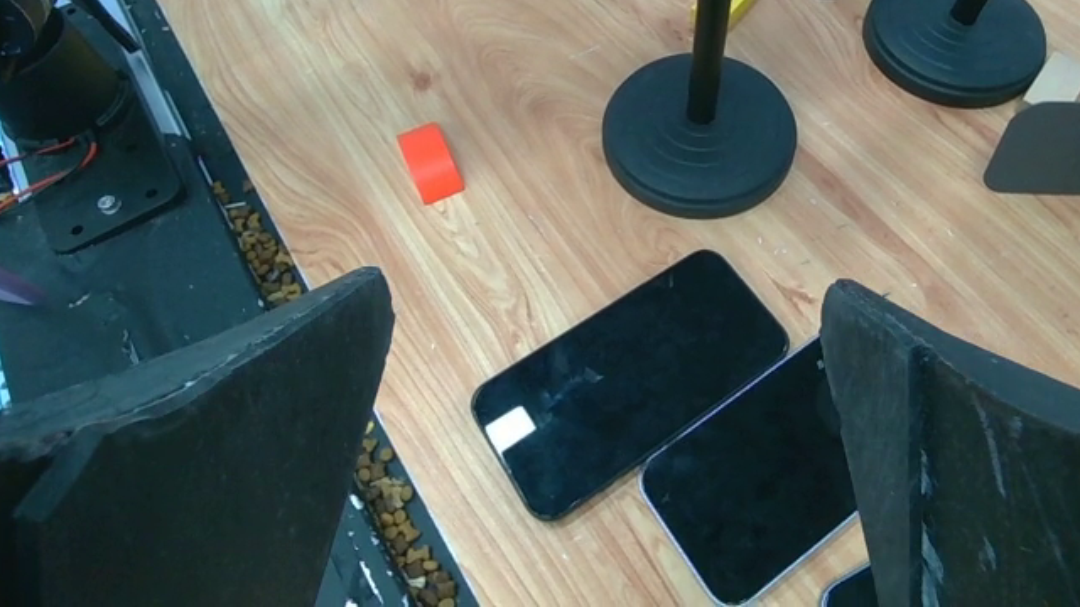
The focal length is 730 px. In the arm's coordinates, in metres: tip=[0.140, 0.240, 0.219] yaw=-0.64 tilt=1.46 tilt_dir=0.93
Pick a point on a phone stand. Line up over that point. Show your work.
Phone stand: at (954, 37)
Going straight down, the gripper lands at: (624, 494)
Gap right in the image: about 0.201 m
Gap up in the image: about 0.259 m
Image right, in the arm's axes = (cos(yaw), sin(yaw)) = (cos(-0.64), sin(-0.64)) = (0.802, -0.597)
Image up, in the arm's axes = (-sin(yaw), cos(yaw)) = (0.597, 0.802)
Move = gap right * image right + gap up * image up = 0.201 * (0.802, -0.597) + 0.259 * (0.597, 0.802) = (0.316, 0.088) m
New position = tip + move = (0.140, 0.240) + (0.316, 0.088) = (0.456, 0.328) m
Length of the move = sqrt(0.316^2 + 0.088^2) = 0.328 m
Lined up before the move (within 0.02 m)? 0.328 >= 0.02, so no
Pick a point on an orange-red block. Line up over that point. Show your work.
Orange-red block: at (427, 159)
Going straight down, the gripper lands at: (624, 494)
Gap right in the image: about -0.112 m
Gap up in the image: about 0.175 m
Image right, in the arm's axes = (cos(yaw), sin(yaw)) = (cos(-0.64), sin(-0.64)) = (0.802, -0.597)
Image up, in the arm's axes = (-sin(yaw), cos(yaw)) = (0.597, 0.802)
Move = gap right * image right + gap up * image up = -0.112 * (0.802, -0.597) + 0.175 * (0.597, 0.802) = (0.015, 0.207) m
New position = tip + move = (0.140, 0.240) + (0.015, 0.207) = (0.155, 0.447) m
Length of the move = sqrt(0.015^2 + 0.207^2) = 0.208 m
Lined up before the move (within 0.02 m)? 0.208 >= 0.02, so no
